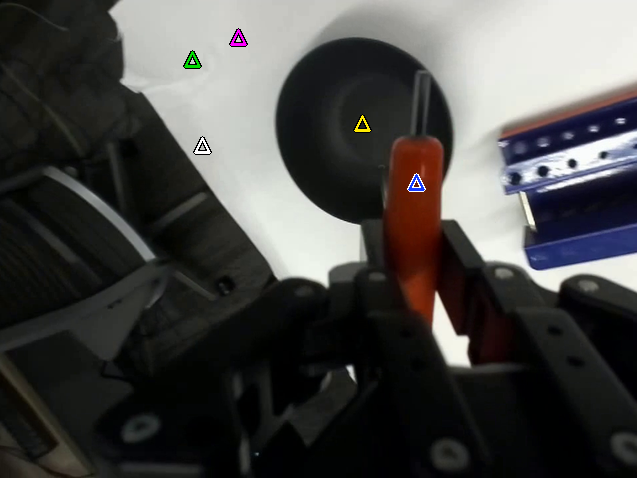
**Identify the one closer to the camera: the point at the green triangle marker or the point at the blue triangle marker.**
point at the blue triangle marker

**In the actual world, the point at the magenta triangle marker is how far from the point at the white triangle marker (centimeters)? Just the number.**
13.1

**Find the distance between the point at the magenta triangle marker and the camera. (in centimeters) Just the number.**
51.0

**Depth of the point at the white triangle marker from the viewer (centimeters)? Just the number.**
57.4

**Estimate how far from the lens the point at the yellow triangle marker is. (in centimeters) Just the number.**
49.6

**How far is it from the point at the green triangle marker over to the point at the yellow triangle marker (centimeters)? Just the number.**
20.0

